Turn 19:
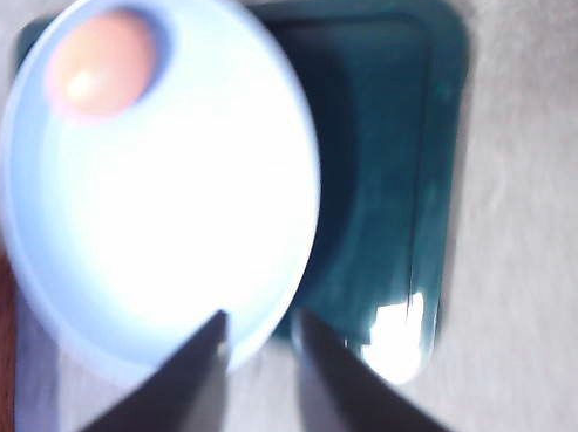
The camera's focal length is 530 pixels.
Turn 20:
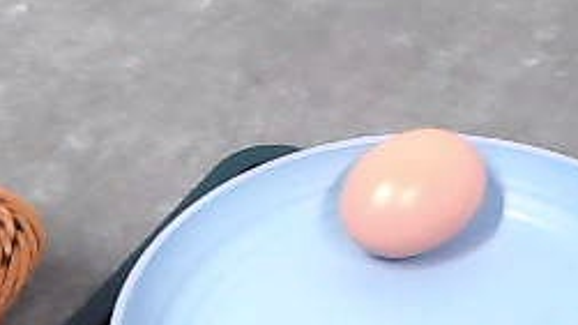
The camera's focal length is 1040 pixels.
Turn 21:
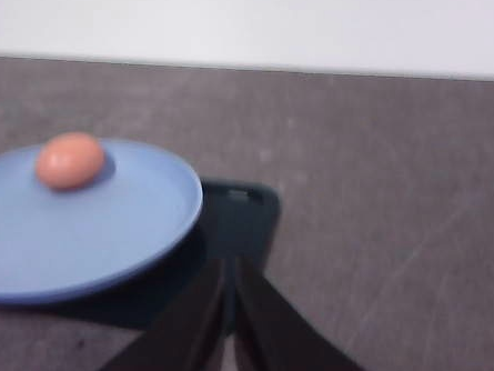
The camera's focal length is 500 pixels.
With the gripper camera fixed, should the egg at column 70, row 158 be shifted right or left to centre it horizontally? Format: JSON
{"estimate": "right"}
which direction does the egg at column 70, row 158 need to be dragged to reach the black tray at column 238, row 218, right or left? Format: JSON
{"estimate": "right"}
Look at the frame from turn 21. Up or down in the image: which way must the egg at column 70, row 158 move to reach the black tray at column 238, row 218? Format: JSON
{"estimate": "down"}
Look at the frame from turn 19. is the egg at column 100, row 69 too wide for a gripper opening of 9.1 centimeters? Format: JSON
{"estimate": false}
